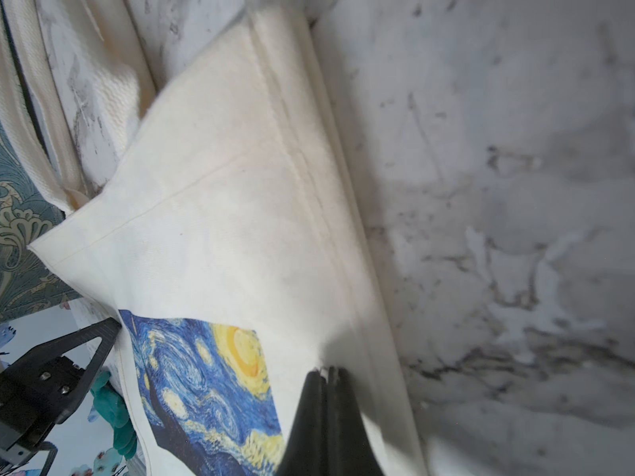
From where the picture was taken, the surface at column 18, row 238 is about 0.32 m away.
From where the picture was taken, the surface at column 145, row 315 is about 0.20 m away.
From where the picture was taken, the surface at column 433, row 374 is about 0.08 m away.
